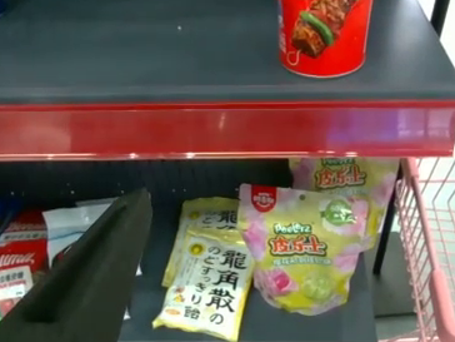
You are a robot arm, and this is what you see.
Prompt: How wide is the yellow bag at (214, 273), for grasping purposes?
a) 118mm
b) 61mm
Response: a

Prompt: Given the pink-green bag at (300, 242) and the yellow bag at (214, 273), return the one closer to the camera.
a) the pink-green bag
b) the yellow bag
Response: a

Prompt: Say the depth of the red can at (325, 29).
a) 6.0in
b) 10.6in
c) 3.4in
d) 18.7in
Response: b

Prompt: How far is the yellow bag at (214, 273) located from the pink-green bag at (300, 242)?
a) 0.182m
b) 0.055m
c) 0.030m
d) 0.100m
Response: a

